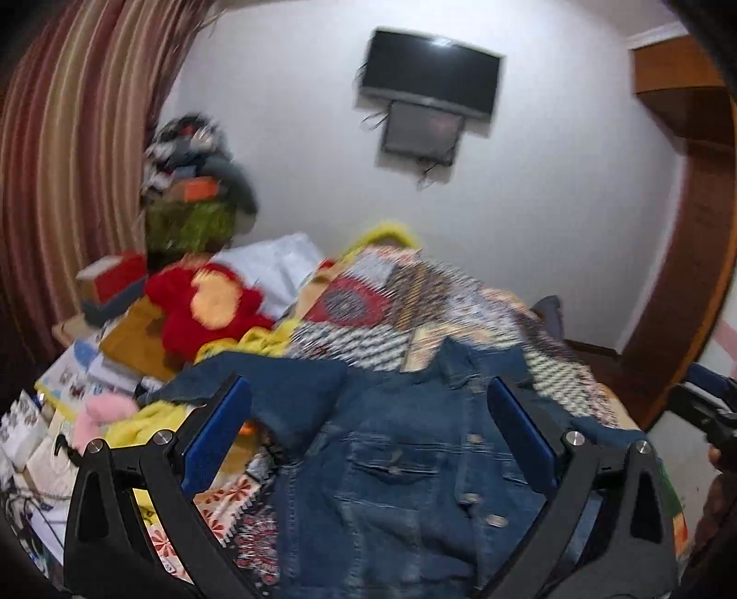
**i need the depth for the spot at (552,282)**
1.6 metres.

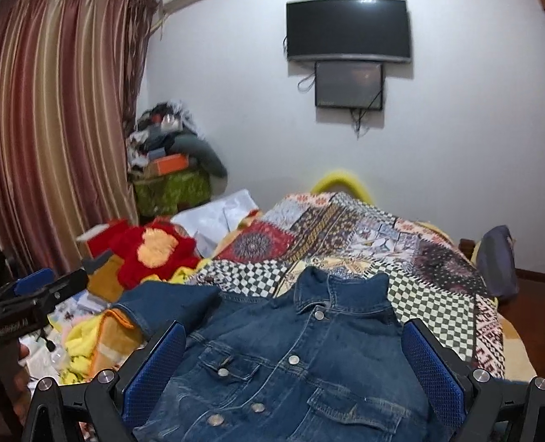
**i need the depth for the patchwork bedspread near (373,230)**
0.8 metres.

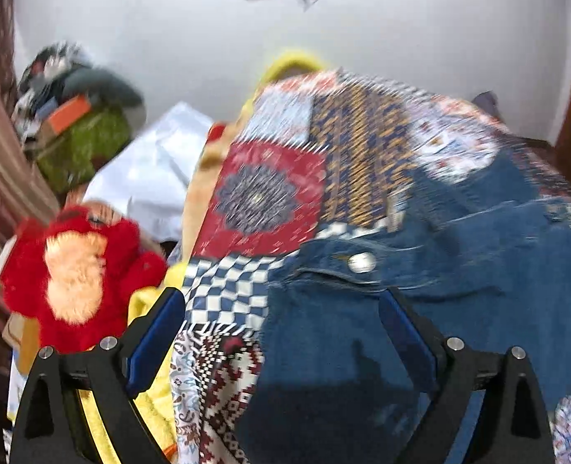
**i need the depth for the bedspread near (273,186)**
0.4 metres.

